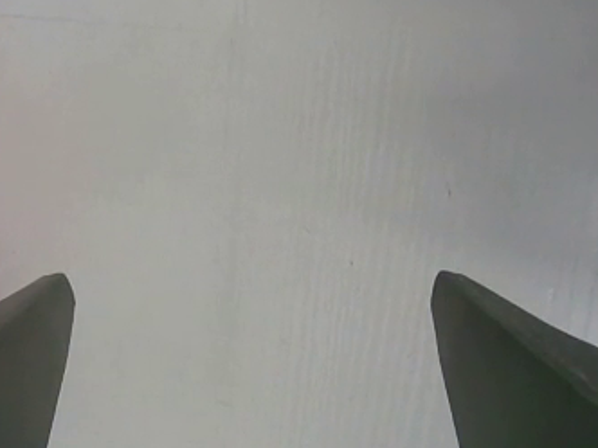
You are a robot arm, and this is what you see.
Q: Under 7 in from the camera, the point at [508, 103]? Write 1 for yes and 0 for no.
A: 0
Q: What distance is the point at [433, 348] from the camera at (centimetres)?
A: About 28 cm
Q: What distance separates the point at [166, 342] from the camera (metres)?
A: About 0.36 m
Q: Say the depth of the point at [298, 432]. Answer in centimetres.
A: About 32 cm
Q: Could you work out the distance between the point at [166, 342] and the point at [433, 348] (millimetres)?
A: About 147 mm
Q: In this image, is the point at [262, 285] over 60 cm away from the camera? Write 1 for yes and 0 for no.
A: 0
